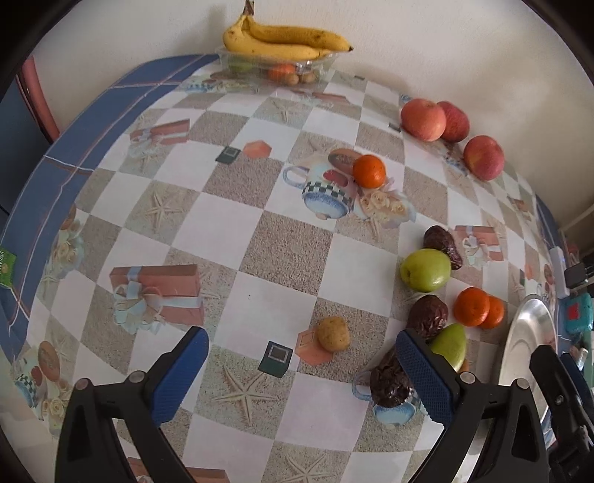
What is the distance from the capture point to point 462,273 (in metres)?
0.213

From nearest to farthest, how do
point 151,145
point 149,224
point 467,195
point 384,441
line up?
point 384,441 < point 149,224 < point 151,145 < point 467,195

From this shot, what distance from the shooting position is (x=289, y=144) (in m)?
0.232

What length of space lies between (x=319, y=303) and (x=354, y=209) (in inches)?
3.91

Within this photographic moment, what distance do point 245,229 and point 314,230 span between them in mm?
61

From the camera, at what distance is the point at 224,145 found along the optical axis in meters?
0.220

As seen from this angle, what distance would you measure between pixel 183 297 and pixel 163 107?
29.5cm

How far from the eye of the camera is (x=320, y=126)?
0.250 metres

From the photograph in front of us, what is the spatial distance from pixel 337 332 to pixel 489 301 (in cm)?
17.7

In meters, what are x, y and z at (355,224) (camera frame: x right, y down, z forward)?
(0.052, -0.035, 0.211)

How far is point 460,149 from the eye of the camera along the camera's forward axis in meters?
0.311

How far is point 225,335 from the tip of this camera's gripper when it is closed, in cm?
6.7

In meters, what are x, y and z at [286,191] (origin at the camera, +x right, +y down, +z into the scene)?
(-0.014, -0.066, 0.211)

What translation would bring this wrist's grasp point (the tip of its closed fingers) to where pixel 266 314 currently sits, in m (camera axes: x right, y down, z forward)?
(-0.026, 0.006, 0.040)

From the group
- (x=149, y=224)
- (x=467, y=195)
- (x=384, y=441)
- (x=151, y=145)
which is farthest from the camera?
(x=467, y=195)

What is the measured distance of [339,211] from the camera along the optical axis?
213 mm

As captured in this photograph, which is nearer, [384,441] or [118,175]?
[384,441]

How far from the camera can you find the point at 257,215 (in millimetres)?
199

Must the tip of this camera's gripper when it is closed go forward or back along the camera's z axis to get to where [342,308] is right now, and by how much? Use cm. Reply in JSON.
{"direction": "forward", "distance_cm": 5.1}

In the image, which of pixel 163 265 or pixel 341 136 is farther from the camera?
pixel 341 136

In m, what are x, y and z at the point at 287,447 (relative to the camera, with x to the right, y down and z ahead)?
(-0.010, 0.145, 0.135)

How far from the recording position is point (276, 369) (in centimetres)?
15.6

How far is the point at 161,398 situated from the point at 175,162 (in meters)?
0.233

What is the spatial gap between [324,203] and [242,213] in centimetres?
7.7

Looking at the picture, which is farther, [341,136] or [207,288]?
[341,136]

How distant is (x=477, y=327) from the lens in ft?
0.635

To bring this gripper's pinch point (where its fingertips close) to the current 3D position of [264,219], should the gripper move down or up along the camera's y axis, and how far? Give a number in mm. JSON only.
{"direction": "up", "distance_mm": 72}
